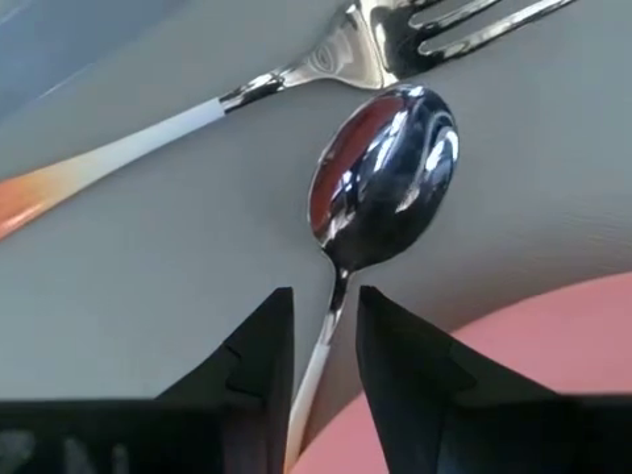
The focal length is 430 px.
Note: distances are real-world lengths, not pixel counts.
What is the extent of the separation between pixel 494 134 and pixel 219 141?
3.00 inches

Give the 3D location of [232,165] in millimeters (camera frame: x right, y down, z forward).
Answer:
(-24, -21, 121)

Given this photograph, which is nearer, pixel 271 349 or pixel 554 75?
pixel 271 349

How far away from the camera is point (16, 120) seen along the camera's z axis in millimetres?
117

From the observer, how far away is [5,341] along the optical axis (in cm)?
13.5

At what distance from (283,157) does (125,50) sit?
5.2 centimetres

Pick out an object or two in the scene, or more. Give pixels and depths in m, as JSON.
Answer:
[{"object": "fork", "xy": [129, 138], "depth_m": 0.118}, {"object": "spoon", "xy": [385, 166], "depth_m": 0.108}]

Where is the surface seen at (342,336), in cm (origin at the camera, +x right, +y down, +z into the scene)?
(0.8, 3.0, 12.9)

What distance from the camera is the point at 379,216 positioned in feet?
0.367

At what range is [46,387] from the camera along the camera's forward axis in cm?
14.0

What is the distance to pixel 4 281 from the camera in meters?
0.130

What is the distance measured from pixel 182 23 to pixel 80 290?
0.087 meters

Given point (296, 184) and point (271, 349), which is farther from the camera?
point (296, 184)

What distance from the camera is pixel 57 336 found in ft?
0.444

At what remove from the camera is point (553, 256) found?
130 millimetres

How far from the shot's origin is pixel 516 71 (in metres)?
0.116
